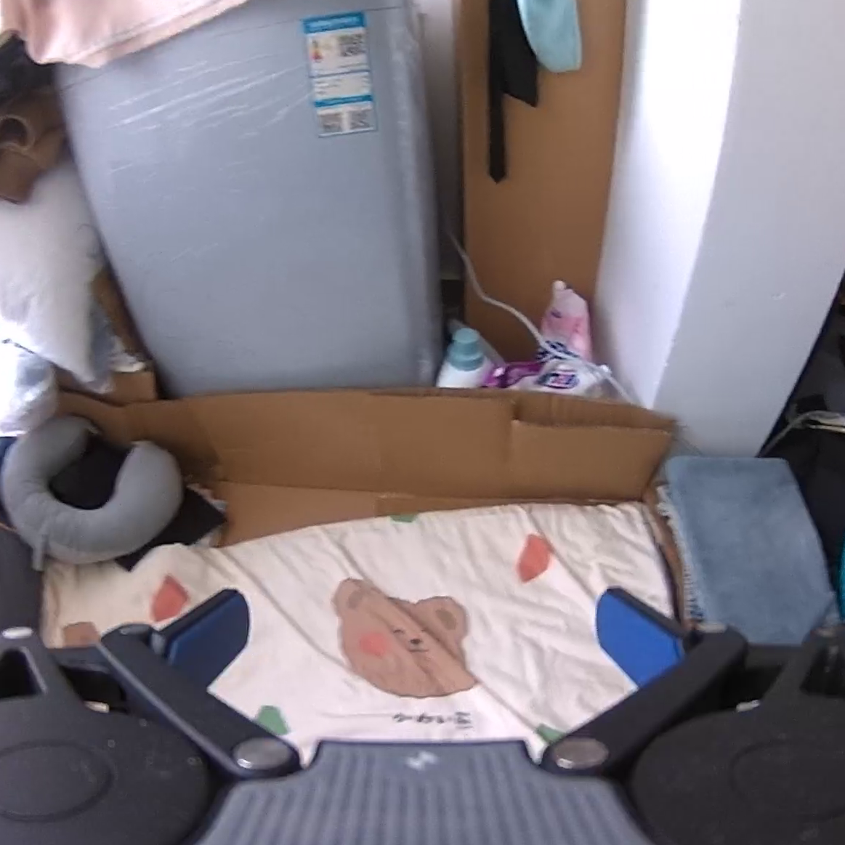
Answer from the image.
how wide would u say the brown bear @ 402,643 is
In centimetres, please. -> about 18.7 cm
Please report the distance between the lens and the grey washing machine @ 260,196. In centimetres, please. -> about 58.0 cm
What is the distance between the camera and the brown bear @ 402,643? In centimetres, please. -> about 74.4 cm
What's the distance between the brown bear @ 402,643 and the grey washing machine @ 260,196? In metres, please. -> about 0.627 m
